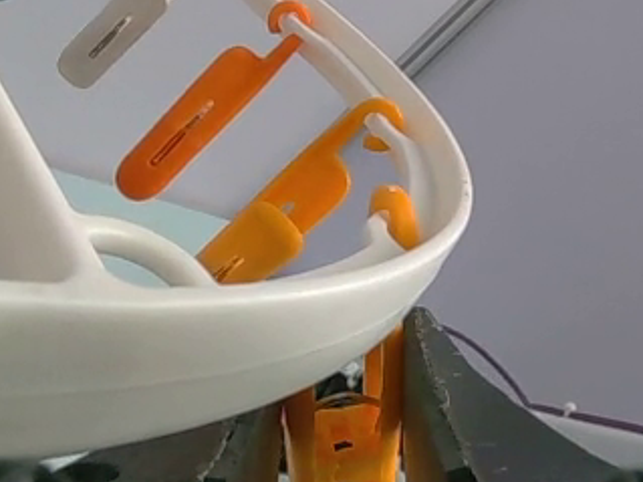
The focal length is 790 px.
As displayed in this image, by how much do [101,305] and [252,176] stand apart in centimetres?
106.9

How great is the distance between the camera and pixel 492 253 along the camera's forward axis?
100.1cm

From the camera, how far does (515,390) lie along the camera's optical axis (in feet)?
3.114

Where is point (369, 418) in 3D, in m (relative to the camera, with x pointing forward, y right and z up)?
(0.126, 0.008, -0.028)

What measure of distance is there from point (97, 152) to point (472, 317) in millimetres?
505

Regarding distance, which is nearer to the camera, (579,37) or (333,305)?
(333,305)

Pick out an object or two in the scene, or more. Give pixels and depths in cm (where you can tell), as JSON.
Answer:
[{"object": "hanger", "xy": [105, 325]}, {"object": "orange peg", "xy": [345, 476], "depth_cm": 12.8}]

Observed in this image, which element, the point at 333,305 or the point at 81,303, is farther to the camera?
the point at 333,305

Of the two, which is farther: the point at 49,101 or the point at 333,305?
the point at 49,101

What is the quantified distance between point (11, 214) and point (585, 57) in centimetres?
98.8

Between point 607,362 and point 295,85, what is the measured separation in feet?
1.700

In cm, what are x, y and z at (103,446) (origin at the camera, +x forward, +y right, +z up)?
(8.3, -2.3, -2.1)

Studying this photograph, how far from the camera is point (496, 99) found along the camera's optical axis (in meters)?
1.044

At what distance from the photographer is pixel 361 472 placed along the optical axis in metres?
0.129

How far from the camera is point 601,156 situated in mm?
947

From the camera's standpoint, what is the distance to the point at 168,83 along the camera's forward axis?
0.916m

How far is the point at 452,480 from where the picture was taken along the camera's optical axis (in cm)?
7.4

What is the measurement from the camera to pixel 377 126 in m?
0.168
